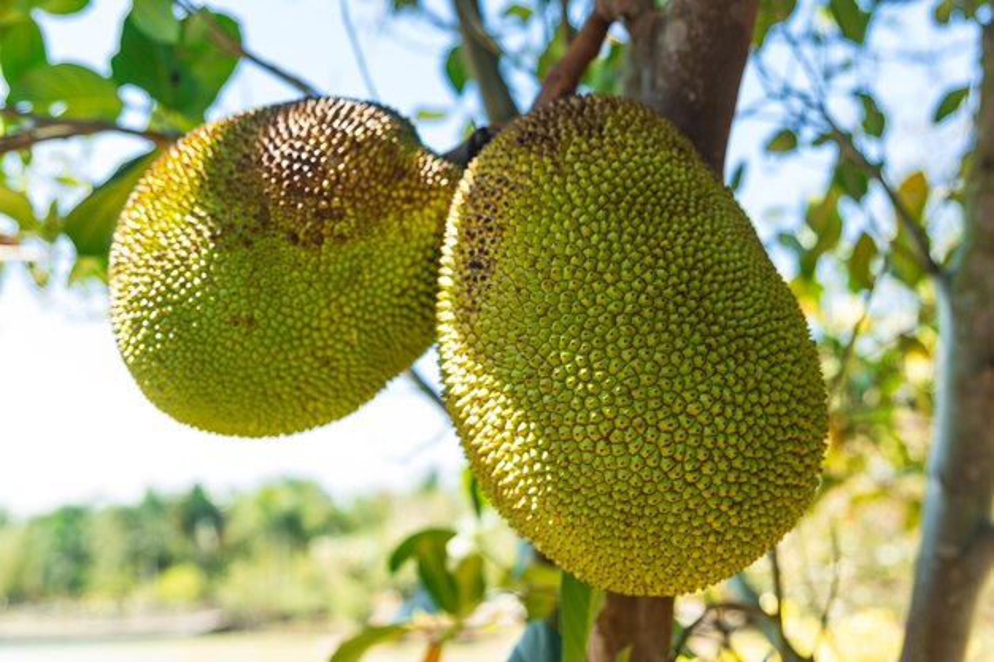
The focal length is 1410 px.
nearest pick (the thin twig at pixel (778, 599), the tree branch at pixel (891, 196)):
The thin twig
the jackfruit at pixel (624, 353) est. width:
243 mm
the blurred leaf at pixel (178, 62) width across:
81 mm
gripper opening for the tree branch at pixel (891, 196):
10 mm
